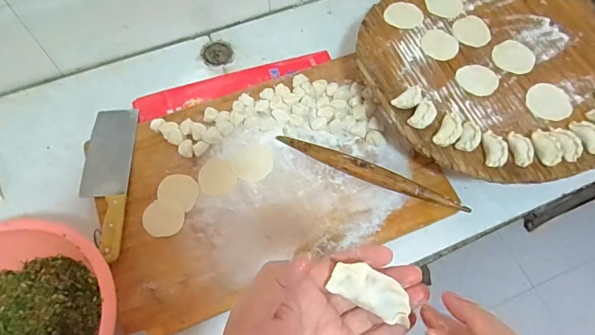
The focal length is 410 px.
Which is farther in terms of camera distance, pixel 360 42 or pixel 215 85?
pixel 215 85

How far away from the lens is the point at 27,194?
0.710m

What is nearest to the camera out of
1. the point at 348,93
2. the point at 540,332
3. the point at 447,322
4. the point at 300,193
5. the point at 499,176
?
the point at 447,322

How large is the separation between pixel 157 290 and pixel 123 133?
0.287 metres

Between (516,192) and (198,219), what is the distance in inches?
22.90

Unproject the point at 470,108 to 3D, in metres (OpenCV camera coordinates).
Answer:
(0.278, -0.094, 0.655)

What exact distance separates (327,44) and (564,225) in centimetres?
109.8

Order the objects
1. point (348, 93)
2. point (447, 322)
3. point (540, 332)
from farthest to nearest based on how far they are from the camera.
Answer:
point (540, 332)
point (348, 93)
point (447, 322)

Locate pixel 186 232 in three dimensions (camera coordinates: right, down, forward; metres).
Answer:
(-0.180, 0.105, 0.660)

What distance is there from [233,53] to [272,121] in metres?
0.218

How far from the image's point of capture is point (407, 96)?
0.642 metres

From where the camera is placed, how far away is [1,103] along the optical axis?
780 millimetres

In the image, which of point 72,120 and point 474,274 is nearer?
point 72,120

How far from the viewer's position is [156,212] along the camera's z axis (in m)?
0.669

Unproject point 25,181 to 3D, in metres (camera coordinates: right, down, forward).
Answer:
(-0.476, 0.024, 0.715)

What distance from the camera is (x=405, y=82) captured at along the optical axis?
67.2cm

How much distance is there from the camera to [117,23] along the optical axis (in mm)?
808

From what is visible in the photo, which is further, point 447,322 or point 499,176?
point 499,176

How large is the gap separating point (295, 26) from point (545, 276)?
1.170 m

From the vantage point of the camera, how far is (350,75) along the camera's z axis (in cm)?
80.3

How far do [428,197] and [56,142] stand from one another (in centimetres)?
66.4

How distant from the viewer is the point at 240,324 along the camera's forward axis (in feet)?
0.742

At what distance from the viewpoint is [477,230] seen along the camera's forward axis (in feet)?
2.332
